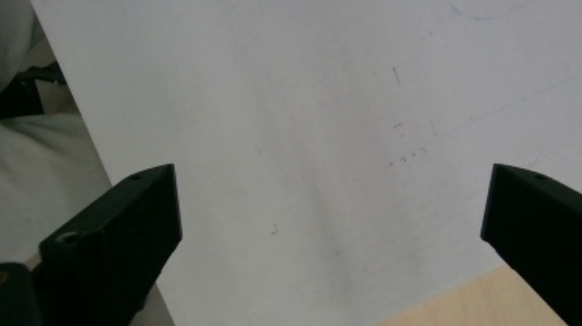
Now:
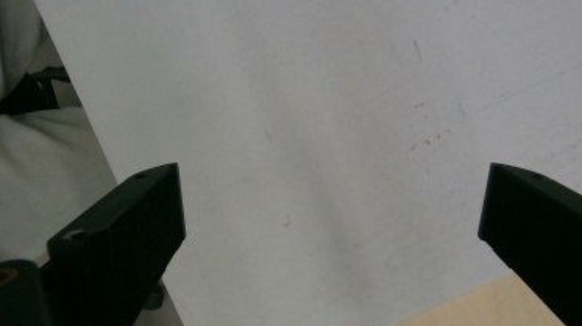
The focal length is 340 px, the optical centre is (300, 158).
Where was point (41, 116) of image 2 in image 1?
[31, 121]
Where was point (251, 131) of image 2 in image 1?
[243, 146]
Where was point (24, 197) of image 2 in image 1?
[14, 202]
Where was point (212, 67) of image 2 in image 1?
[208, 86]
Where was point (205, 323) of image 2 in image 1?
[196, 325]
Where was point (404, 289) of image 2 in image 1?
[381, 292]
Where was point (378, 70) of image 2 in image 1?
[360, 93]
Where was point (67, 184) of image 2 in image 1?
[59, 190]
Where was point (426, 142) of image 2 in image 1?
[403, 159]
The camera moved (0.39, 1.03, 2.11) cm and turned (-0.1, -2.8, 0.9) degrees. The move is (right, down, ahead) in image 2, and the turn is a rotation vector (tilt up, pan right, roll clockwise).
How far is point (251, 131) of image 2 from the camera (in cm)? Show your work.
Same point in image 1: (243, 146)
Lens distortion: small
With the camera's turn undone = (243, 146) rotated by (0.1, 2.8, -0.9) degrees = (260, 146)
Parallax in y = 146 - 131 = 15 px
Pixels from centre = 146 - 158 = -12 px
Depth = (focal length * move down - pixels from centre * move ahead) / parallax = (340 * 1.03 - (-12) * 2.11) / 15 = (350.2 - (-25.32)) / 15 = 375.52 / 15 = 25.0 cm
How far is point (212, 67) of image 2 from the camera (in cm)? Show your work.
Same point in image 1: (208, 86)
Lens distortion: small
With the camera's turn undone = (208, 86) rotated by (0.1, 2.8, -0.9) degrees = (224, 88)
Parallax in y = 88 - 67 = 21 px
Pixels from centre = 88 - 158 = -70 px
Depth = (focal length * move down - pixels from centre * move ahead) / parallax = (340 * 1.03 - (-70) * 2.11) / 21 = (350.2 - (-147.7)) / 21 = 497.9 / 21 = 23.7 cm
